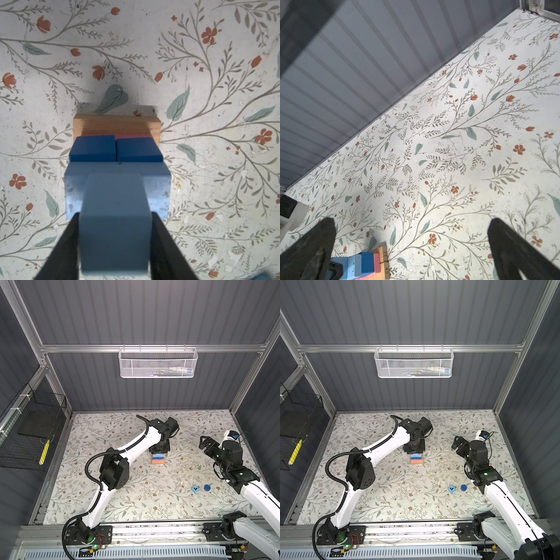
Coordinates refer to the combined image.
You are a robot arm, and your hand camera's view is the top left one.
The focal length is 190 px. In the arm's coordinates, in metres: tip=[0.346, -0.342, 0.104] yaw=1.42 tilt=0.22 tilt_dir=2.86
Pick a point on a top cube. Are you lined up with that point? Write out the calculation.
Top cube: pixel (114, 238)
Spot straight below the gripper: (113, 225)
Offset right in the picture: about 0.000 m
Offset up in the picture: about 0.008 m (as if seen from straight overhead; perspective puts the point's pixel below the landing spot)
Picture right, in the arm's axes = (cos(yaw), sin(yaw)) = (cos(1.42), sin(1.42)) = (0.150, 0.989)
Picture up, in the arm's axes = (-sin(yaw), cos(yaw)) = (-0.989, 0.150)
Move = offset right * picture right + offset up * picture up = 0.000 * (0.150, 0.989) + 0.008 * (-0.989, 0.150) = (-0.008, 0.001) m
Target = tip + move = (0.346, -0.342) + (-0.008, 0.001) = (0.338, -0.341) m
Length of the move = sqrt((-0.008)^2 + 0.001^2) = 0.008 m
Lined up (within 0.02 m)? 0.008 < 0.02, so yes
